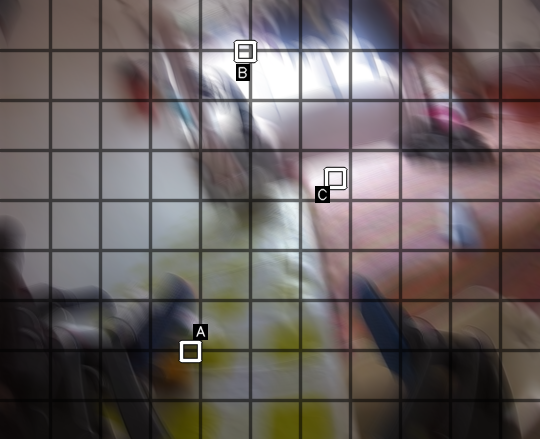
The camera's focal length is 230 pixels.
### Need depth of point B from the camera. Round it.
That's 90 inches.

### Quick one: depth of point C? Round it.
Looks like 39 inches.

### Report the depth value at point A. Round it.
It's 11 inches away.

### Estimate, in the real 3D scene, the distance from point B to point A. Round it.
Around 120 inches.

